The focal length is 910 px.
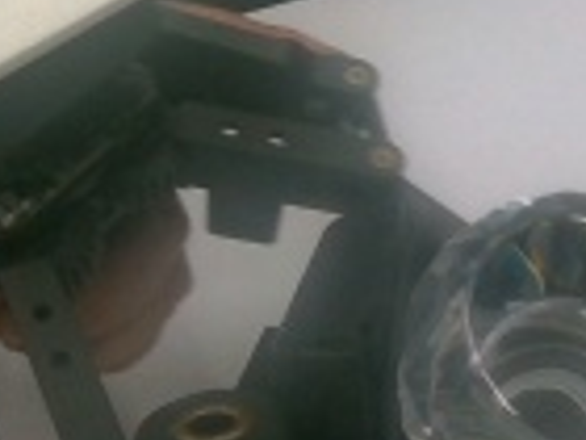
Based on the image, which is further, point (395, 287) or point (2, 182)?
point (2, 182)

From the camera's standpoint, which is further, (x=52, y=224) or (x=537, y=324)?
(x=52, y=224)

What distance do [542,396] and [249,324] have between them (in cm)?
25.5

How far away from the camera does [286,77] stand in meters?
0.207

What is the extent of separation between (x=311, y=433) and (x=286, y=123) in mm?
134

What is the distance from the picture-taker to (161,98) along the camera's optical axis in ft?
0.664

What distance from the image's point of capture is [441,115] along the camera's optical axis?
16.25 inches

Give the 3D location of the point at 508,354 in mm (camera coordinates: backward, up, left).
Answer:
(-86, -13, -21)

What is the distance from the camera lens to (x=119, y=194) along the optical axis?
0.665 feet

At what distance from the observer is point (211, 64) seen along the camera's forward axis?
0.679ft

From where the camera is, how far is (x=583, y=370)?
3.32 inches

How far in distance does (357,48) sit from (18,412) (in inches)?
9.54

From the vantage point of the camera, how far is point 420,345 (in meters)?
0.087

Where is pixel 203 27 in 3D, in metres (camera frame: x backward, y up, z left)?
(-0.207, 0.041, 0.018)

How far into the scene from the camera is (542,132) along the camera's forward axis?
1.284 feet

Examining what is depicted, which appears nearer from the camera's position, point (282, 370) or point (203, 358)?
point (282, 370)

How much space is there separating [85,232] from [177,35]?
0.046m

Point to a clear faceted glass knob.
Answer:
(571, 366)
